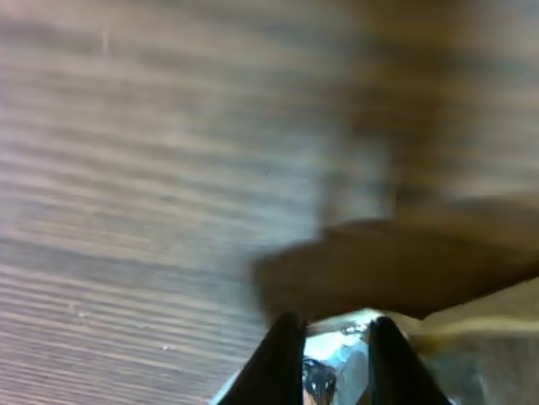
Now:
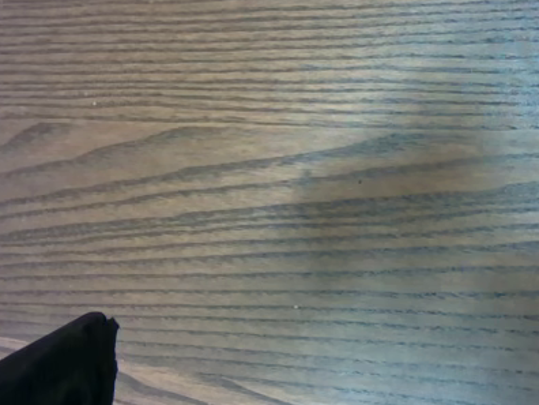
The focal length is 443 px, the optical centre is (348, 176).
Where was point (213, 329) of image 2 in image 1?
out of view
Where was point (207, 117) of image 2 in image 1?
out of view
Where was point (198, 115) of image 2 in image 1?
out of view
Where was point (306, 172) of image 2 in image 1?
out of view
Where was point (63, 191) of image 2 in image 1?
out of view
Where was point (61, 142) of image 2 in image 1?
out of view
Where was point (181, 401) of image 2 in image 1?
[38, 40]
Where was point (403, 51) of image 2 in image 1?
out of view
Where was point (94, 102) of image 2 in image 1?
out of view
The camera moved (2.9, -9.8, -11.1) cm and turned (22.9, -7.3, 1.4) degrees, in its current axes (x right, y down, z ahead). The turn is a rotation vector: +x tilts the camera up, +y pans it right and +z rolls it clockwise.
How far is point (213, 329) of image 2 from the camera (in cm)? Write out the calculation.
Same point in image 1: out of view, so can't triangulate
Depth ≈ 20.8 cm
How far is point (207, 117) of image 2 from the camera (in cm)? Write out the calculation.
Same point in image 1: out of view, so can't triangulate
Depth ≈ 20.0 cm
